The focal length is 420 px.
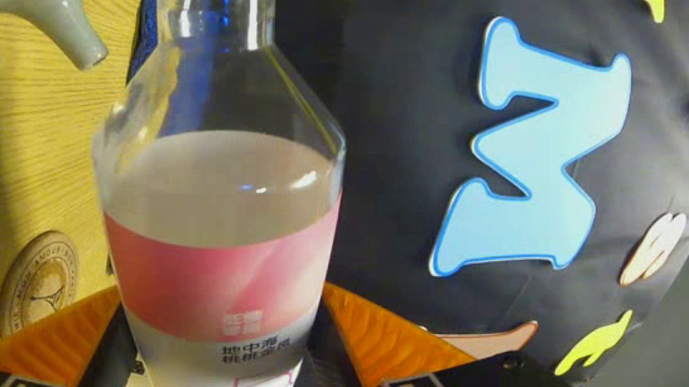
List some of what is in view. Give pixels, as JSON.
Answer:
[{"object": "water bottle", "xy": [220, 204]}]

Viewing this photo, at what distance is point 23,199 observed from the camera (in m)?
0.172

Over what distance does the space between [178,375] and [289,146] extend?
8.3 cm

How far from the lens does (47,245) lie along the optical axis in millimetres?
208

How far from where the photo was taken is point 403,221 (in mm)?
494

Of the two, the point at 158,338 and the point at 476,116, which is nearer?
the point at 158,338

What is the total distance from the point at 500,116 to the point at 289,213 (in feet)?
1.460

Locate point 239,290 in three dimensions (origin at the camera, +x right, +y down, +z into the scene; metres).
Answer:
(-0.020, 0.023, 0.079)

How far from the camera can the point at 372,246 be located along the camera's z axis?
0.504 m

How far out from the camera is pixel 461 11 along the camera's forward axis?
402 mm

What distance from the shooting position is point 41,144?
17.8 centimetres

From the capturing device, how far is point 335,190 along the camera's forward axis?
0.281 feet

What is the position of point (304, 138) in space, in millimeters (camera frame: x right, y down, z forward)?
(-8, -12, 78)

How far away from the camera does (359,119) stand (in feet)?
1.426

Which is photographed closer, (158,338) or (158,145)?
(158,145)

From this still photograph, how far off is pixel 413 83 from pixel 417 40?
53 millimetres

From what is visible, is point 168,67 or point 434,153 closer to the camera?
point 168,67

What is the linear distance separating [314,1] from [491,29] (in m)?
0.211
